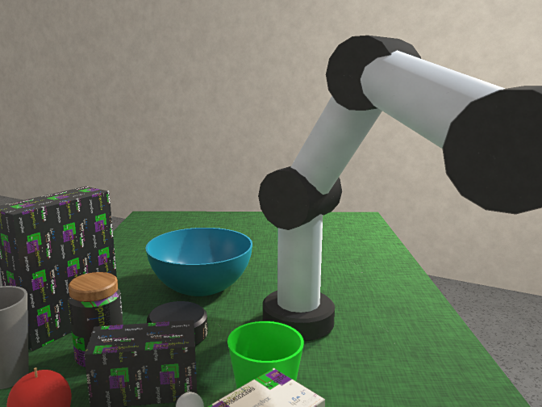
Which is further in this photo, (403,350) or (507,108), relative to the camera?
(403,350)

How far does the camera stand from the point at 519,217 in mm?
2617

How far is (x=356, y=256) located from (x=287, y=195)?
1.332 ft

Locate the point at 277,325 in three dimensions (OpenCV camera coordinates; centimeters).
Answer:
(0.8, 14.3, 55.9)

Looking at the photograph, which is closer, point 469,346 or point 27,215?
point 27,215

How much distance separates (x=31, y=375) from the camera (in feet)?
1.595

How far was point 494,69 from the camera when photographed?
250.6 cm

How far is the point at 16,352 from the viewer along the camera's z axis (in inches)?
21.62

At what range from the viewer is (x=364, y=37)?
51.9cm

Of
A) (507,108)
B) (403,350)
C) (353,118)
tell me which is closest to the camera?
(507,108)

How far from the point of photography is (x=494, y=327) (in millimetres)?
2327

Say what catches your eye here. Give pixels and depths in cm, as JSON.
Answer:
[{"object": "cup", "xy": [264, 348], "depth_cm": 56.4}, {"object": "box", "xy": [53, 252], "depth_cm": 63.2}, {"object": "bowl", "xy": [199, 252], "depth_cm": 89.7}]

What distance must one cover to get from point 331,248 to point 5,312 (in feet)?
2.168

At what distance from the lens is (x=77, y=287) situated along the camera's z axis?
22.46 inches

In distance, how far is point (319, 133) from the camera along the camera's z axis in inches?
23.33

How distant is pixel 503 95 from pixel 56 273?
0.576 metres

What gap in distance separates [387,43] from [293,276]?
0.323 metres

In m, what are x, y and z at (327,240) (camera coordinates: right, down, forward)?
(0.126, 0.082, 1.073)
